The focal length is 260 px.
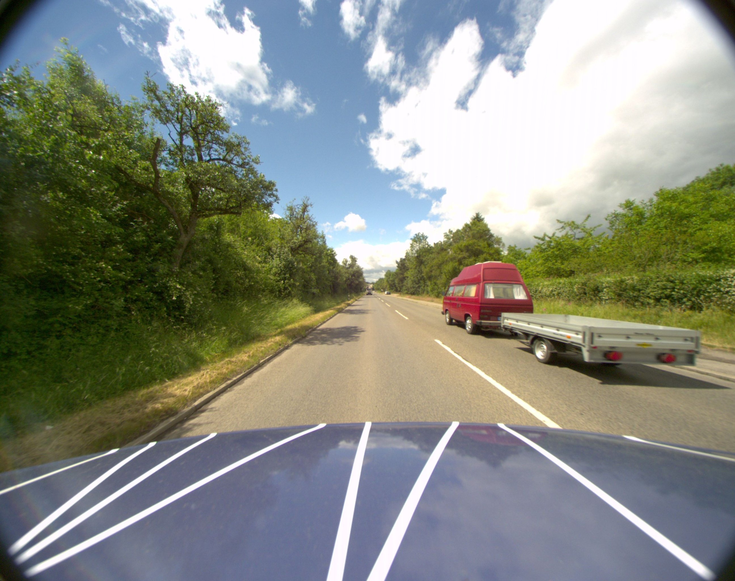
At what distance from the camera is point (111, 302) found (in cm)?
660

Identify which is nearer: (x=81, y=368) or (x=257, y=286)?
(x=81, y=368)

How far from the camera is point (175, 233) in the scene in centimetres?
855

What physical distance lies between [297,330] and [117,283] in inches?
211

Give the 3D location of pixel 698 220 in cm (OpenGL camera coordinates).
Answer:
(2025, 446, -1584)

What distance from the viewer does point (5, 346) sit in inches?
176

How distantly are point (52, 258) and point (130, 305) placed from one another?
196 cm

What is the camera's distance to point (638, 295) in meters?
11.5

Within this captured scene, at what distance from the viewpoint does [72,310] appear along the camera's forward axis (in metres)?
5.57

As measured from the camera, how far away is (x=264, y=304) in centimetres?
1479

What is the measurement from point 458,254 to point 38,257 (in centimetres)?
3433

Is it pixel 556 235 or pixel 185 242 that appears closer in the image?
pixel 185 242

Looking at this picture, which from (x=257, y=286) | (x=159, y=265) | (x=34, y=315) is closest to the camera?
(x=34, y=315)

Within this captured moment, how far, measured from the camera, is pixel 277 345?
7.45 meters

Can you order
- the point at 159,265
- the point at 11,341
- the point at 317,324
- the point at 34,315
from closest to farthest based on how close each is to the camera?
the point at 11,341
the point at 34,315
the point at 159,265
the point at 317,324

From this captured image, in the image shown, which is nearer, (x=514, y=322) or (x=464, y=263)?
(x=514, y=322)

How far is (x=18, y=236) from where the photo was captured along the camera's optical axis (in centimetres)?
477

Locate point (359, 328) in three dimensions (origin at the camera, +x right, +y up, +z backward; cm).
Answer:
(-43, -156, -1148)

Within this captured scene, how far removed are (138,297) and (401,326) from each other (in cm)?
922

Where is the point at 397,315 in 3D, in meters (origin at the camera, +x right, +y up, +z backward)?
(1.85, -1.42, -16.61)

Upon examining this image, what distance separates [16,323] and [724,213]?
27221mm

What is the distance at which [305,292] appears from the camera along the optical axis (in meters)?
22.9

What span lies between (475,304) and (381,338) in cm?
336
